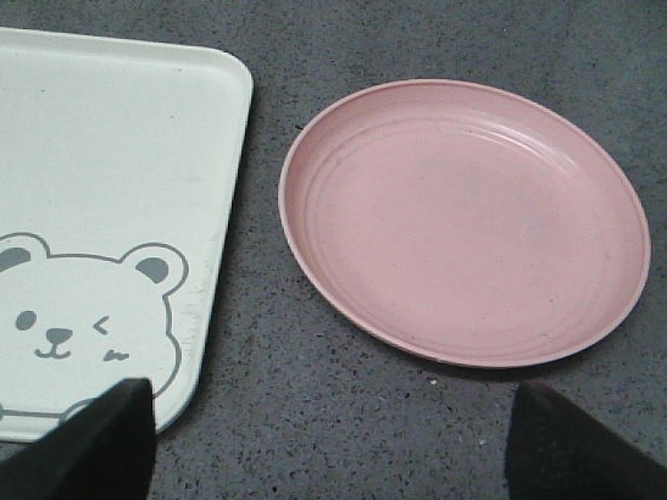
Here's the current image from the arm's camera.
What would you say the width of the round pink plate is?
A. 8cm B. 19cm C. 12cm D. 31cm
B
